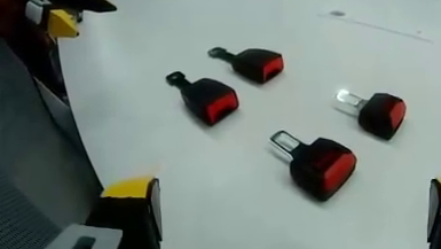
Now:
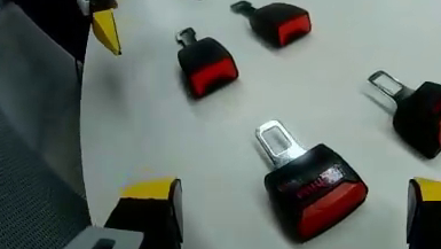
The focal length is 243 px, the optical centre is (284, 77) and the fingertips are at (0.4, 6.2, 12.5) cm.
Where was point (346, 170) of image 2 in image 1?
[343, 147]
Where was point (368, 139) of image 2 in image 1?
[344, 134]
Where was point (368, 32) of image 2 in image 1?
[326, 66]
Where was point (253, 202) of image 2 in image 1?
[280, 184]
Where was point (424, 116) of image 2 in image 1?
[379, 114]
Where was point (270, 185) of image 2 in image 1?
[293, 168]
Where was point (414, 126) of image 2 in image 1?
[373, 120]
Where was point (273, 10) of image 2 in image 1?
[251, 55]
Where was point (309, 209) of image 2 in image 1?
[327, 172]
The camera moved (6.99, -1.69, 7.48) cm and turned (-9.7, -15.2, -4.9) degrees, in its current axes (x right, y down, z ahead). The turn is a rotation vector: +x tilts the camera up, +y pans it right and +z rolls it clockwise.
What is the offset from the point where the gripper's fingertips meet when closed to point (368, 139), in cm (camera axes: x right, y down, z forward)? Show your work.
Same point in image 1: (344, 134)
Lens distortion: small
Without the rotation = (344, 134) rotated by (9.7, 15.2, 4.9) degrees = (412, 104)
Parallax in x = 412 - 368 = 44 px
Pixels from centre = 412 - 284 = 128 px
Depth = (focal length * move right - pixels from centre * move ahead) / parallax = (243 * 6.99 - 128 * 7.48) / 44 = (1698.57 - 957.44) / 44 = 741.13 / 44 = 16.8 cm
Right of the camera ~ 6.2 cm
Down from the camera ~ 4.6 cm
From the fingertips = (right, down, depth) - fingertips = (6.2, 4.6, 16.8) - (0.4, 6.2, 12.5) = (5.8, -1.6, 4.3) cm
Is that point where the fingertips would close? no
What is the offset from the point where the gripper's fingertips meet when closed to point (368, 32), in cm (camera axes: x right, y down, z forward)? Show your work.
Same point in image 1: (326, 66)
Lens distortion: too large to triangulate
Estimated depth ~ 29.0 cm
Right of the camera ~ 10.6 cm
Down from the camera ~ -5.6 cm
From the fingertips = (right, down, depth) - fingertips = (10.6, -5.6, 29.0) - (0.4, 6.2, 12.5) = (10.2, -11.8, 16.5) cm
Is that point where the fingertips would close? no
